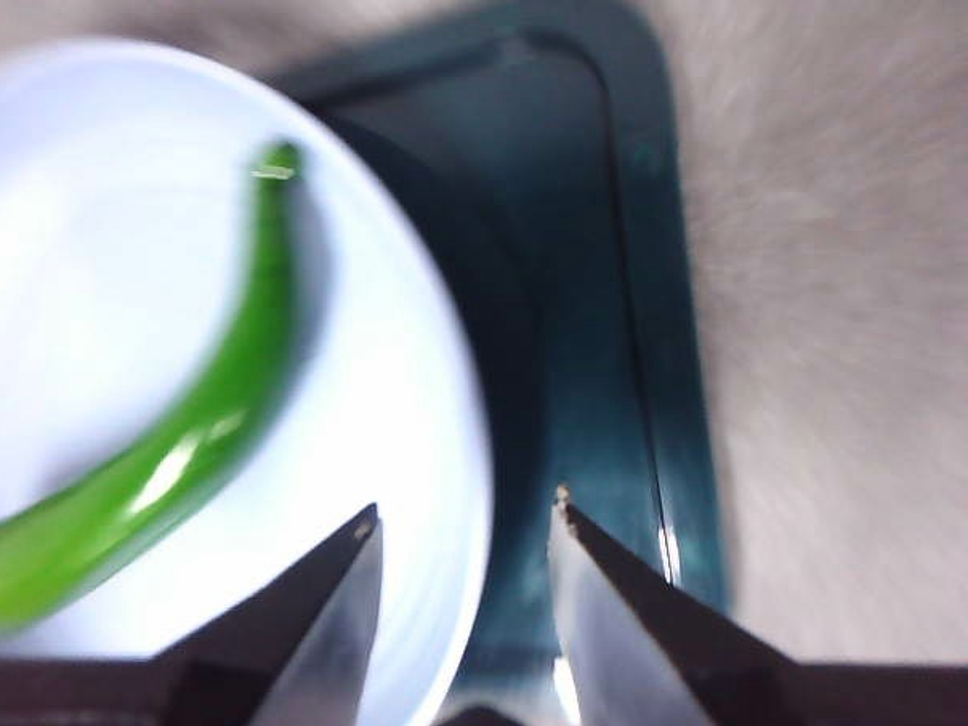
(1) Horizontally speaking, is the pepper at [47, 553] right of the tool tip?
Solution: nope
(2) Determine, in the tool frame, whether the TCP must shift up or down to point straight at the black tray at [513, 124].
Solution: up
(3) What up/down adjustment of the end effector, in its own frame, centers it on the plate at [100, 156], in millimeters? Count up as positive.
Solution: 59
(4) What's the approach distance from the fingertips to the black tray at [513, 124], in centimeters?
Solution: 6.9
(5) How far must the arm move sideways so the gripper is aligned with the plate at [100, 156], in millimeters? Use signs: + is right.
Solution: -93
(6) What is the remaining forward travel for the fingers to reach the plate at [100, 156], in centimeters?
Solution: 8.7
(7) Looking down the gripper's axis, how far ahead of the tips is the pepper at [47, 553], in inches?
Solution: 2.2
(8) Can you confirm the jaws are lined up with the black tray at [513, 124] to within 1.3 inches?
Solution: nope
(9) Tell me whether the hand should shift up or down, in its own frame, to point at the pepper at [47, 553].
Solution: down
